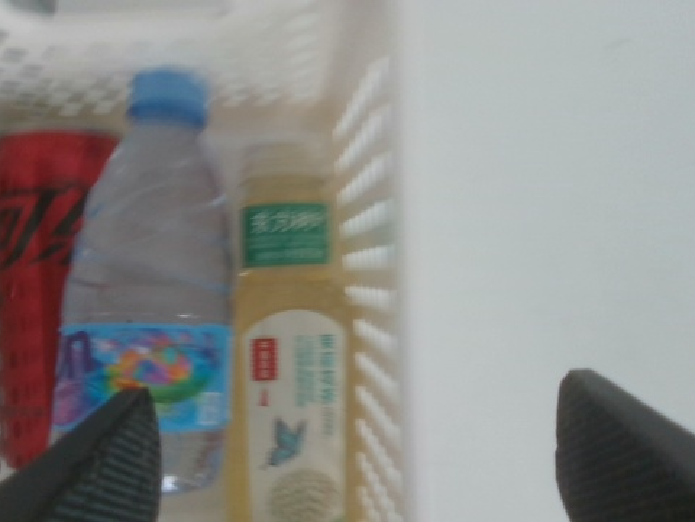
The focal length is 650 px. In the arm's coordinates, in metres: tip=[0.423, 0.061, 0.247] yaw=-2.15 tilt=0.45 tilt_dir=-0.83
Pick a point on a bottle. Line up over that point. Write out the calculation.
Bottle: pixel (146, 287)
Going straight down, the gripper lands at: (312, 365)
Gap right in the picture ≈ -0.058 m
Gap up in the picture ≈ 0.032 m
Picture right, in the arm's axes = (cos(yaw), sin(yaw)) = (cos(-2.15), sin(-2.15)) = (-0.547, -0.837)
Picture up, in the arm's axes = (-sin(yaw), cos(yaw)) = (0.837, -0.547)
Move = gap right × picture right + gap up × picture up = -0.058 × (-0.547, -0.837) + 0.032 × (0.837, -0.547) = (0.059, 0.031) m
New position = tip + move = (0.423, 0.061) + (0.059, 0.031) = (0.482, 0.092) m
Distance to move = √(0.059² + 0.031²) = 0.067 m
Lined up already (within 0.02 m)? 0.067 ≥ 0.02, so no
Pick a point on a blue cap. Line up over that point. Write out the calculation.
Blue cap: pixel (170, 99)
Going straight down, the gripper lands at: (312, 365)
Gap right in the picture ≈ -0.053 m
Gap up in the picture ≈ 0.104 m
Picture right, in the arm's axes = (cos(yaw), sin(yaw)) = (cos(-2.15), sin(-2.15)) = (-0.547, -0.837)
Picture up, in the arm's axes = (-sin(yaw), cos(yaw)) = (0.837, -0.547)
Move = gap right × picture right + gap up × picture up = -0.053 × (-0.547, -0.837) + 0.104 × (0.837, -0.547) = (0.116, -0.013) m
New position = tip + move = (0.423, 0.061) + (0.116, -0.013) = (0.539, 0.048) m
Distance to move = √(0.116² + (-0.013)²) = 0.117 m
Lined up already (within 0.02 m)? 0.117 ≥ 0.02, so no
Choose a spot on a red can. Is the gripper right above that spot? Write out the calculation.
Red can: pixel (44, 161)
Going straight down, the gripper lands at: (312, 365)
Gap right in the picture ≈ -0.107 m
Gap up in the picture ≈ 0.087 m
Picture right, in the arm's axes = (cos(yaw), sin(yaw)) = (cos(-2.15), sin(-2.15)) = (-0.547, -0.837)
Picture up, in the arm's axes = (-sin(yaw), cos(yaw)) = (0.837, -0.547)
Move = gap right × picture right + gap up × picture up = -0.107 × (-0.547, -0.837) + 0.087 × (0.837, -0.547) = (0.131, 0.042) m
New position = tip + move = (0.423, 0.061) + (0.131, 0.042) = (0.554, 0.103) m
Distance to move = √(0.131² + 0.042²) = 0.138 m
Lined up (within 0.02 m)? 0.138 ≥ 0.02, so no
